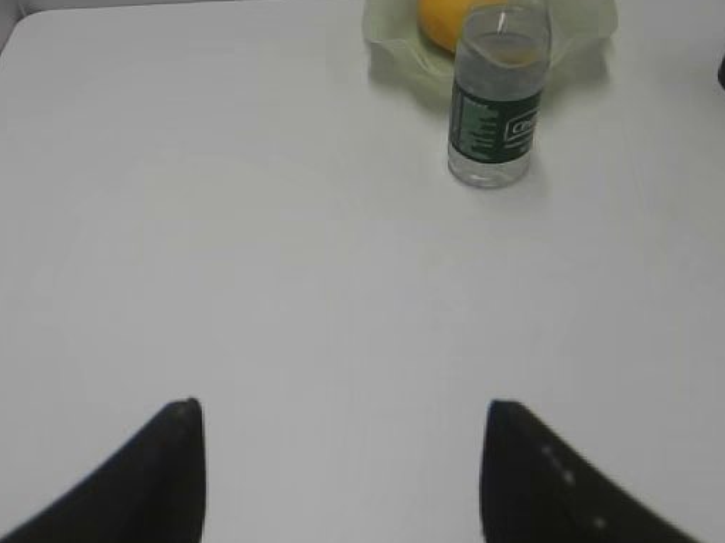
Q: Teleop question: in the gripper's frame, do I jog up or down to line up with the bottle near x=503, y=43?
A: up
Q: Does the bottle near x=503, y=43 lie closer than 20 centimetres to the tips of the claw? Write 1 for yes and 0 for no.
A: 0
